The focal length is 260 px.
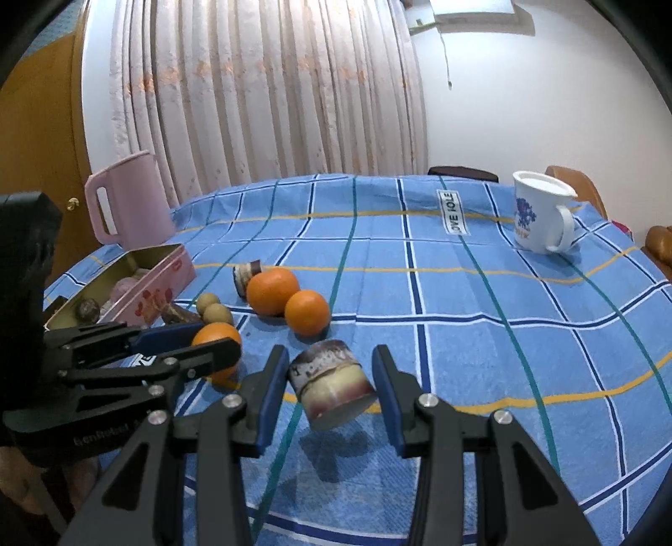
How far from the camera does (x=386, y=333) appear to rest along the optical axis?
0.188 m

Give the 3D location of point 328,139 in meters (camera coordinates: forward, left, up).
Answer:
(1.396, -0.004, 0.912)

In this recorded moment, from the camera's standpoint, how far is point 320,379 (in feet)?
0.326

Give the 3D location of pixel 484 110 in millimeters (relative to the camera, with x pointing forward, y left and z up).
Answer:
(1591, -1425, 1608)

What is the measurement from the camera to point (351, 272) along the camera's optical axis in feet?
0.880

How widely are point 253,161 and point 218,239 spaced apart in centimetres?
103.0

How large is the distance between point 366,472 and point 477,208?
1.273 feet

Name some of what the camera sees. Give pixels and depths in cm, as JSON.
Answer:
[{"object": "pink jug", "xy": [126, 196], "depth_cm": 38.8}]

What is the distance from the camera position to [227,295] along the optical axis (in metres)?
0.260

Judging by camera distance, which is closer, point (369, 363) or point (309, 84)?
point (369, 363)

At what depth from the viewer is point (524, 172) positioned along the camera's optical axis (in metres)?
0.261

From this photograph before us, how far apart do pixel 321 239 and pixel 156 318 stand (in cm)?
23.6

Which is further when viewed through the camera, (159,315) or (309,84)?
(309,84)

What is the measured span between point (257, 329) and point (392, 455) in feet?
0.483

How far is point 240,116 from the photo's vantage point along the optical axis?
41.38 inches

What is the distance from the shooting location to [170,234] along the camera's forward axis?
0.498 metres

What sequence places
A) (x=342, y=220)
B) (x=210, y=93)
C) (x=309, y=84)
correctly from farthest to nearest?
(x=309, y=84)
(x=210, y=93)
(x=342, y=220)

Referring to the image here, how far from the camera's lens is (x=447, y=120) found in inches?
74.22
